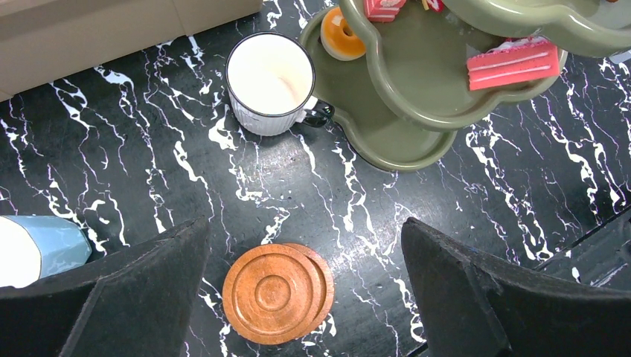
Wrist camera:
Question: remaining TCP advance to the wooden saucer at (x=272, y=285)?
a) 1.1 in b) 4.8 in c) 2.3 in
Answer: c

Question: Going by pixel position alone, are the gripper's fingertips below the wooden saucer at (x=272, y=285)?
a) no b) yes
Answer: a

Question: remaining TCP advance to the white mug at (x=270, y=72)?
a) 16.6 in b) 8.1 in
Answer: b

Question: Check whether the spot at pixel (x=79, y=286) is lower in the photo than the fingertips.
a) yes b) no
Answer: a

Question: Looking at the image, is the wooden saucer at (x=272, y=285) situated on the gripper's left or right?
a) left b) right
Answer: a

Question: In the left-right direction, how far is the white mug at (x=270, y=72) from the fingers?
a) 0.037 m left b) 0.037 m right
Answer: a

